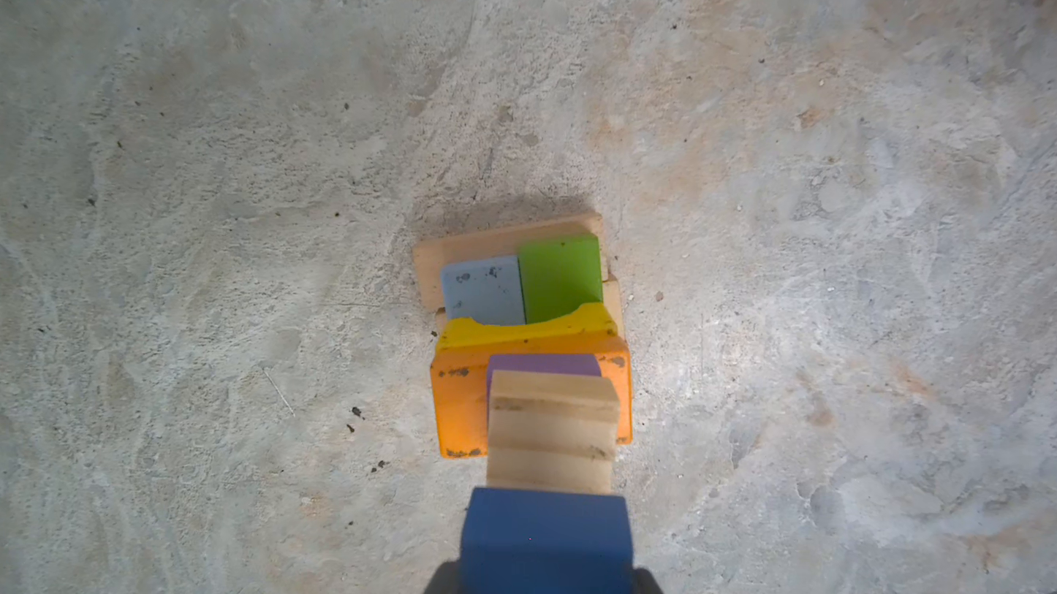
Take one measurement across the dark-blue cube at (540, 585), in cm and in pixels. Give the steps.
Real size ≈ 3.0 cm
Opposite edges: (461, 580), (631, 591)
Apparent size = √((631 - 461)² + (591 - 580)²) = 170 px
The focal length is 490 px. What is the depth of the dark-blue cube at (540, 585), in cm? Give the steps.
Distance from the camera = focal length · real size / apparent size = 490 · 3.0 / 170 = 8.6 cm
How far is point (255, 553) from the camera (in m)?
0.238
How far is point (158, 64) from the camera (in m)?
0.187
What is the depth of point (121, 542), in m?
0.235
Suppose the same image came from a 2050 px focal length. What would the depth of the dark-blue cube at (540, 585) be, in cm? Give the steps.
Distance from the camera = focal length · real size / apparent size = 2050 · 3.0 / 170 = 36.2 cm
